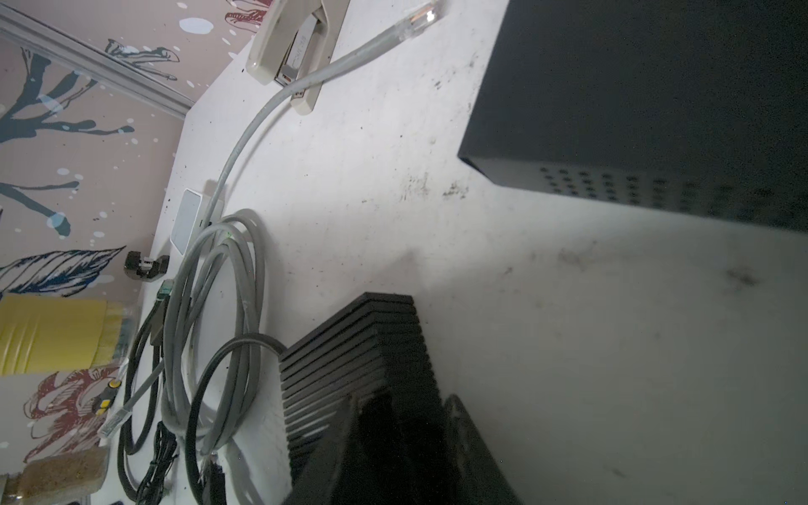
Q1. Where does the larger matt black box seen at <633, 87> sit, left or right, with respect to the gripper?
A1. right

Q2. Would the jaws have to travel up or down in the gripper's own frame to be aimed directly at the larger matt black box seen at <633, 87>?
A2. up

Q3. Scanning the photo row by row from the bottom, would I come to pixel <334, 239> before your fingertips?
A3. no

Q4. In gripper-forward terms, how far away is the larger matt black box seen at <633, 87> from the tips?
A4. 0.5 inches

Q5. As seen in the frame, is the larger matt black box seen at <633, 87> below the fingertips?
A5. no

